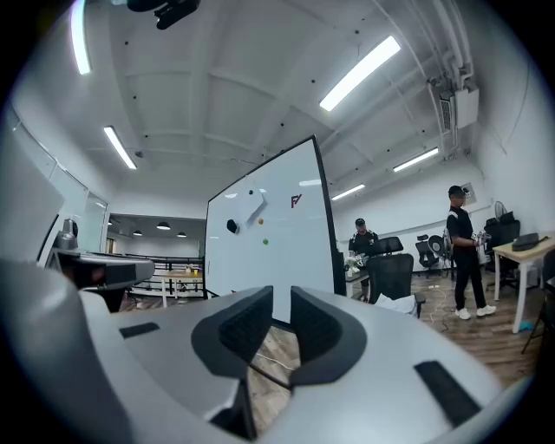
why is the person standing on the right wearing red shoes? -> their shoes are actually white, not red.
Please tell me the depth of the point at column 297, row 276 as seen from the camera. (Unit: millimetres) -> About 530 mm.
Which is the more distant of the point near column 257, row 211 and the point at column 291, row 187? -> The point near column 257, row 211.
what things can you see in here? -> a whiteboard, two people, office chairs, tables, ceiling lights and a gripper
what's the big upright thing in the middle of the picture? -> a whiteboard
